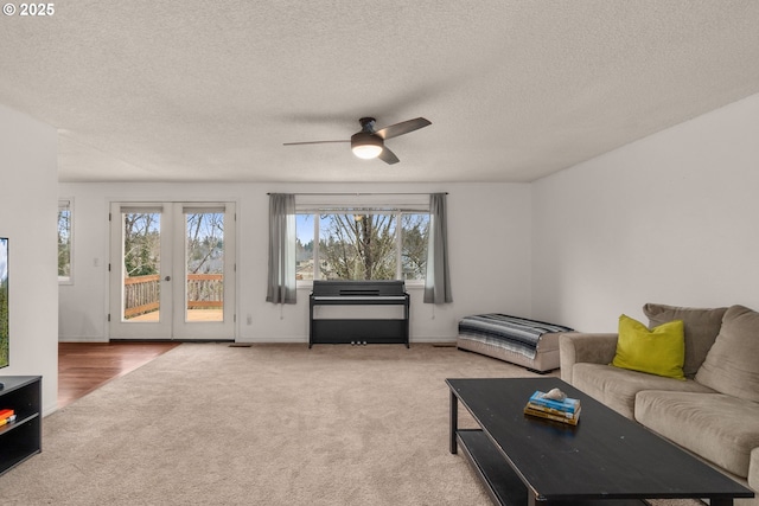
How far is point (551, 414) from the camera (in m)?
1.972
